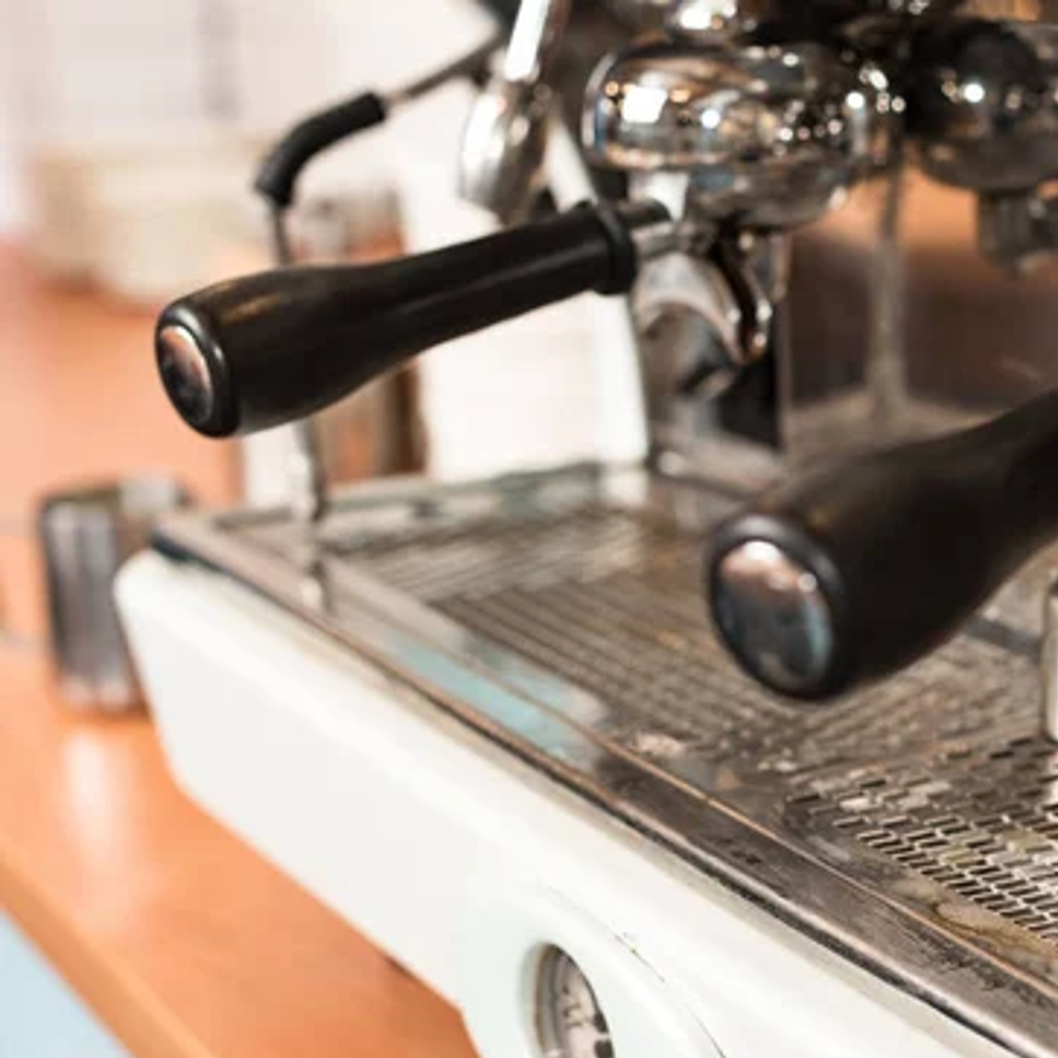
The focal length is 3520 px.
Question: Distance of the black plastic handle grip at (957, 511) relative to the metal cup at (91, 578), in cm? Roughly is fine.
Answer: 57cm

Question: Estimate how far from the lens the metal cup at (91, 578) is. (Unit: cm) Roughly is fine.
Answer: 105cm

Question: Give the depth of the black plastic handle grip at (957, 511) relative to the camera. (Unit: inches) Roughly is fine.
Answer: 21in

